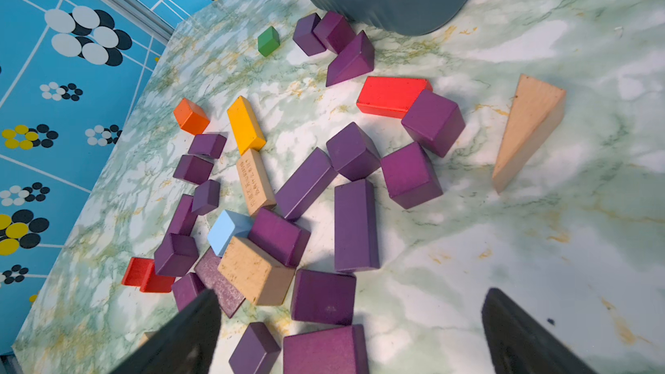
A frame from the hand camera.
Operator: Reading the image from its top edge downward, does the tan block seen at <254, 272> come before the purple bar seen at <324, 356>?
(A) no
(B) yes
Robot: B
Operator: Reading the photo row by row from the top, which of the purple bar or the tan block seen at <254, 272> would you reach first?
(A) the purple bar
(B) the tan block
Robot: B
